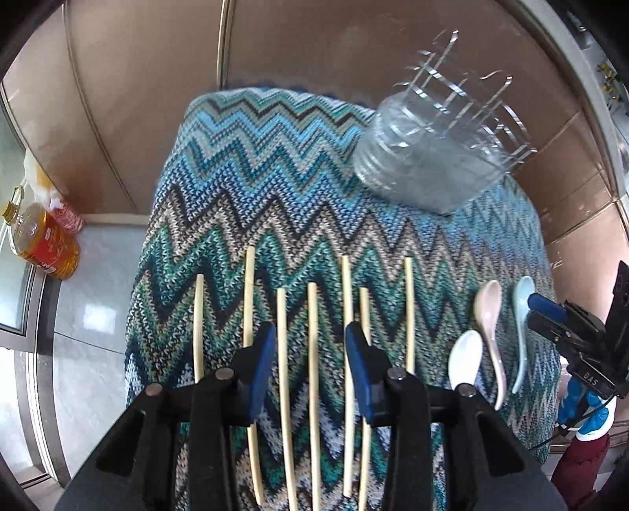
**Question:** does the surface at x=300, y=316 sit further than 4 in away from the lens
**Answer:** Yes

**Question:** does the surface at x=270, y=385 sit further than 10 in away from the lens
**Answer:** No

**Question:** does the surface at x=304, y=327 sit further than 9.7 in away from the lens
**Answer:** No

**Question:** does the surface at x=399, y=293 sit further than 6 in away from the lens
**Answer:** Yes

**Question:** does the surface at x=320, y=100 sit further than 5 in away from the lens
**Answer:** Yes

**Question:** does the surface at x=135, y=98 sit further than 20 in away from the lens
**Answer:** No

